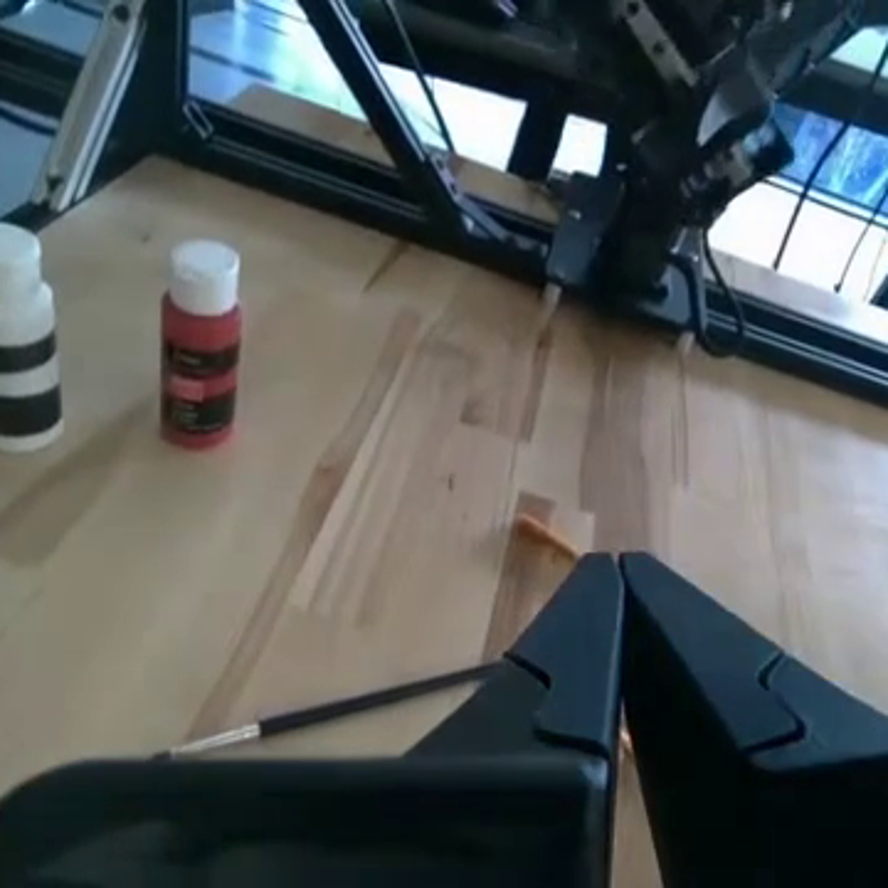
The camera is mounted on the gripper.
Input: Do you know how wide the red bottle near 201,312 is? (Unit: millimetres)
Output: It's about 31 millimetres across.
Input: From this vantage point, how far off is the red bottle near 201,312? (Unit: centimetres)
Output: Depth: 33.8 centimetres.
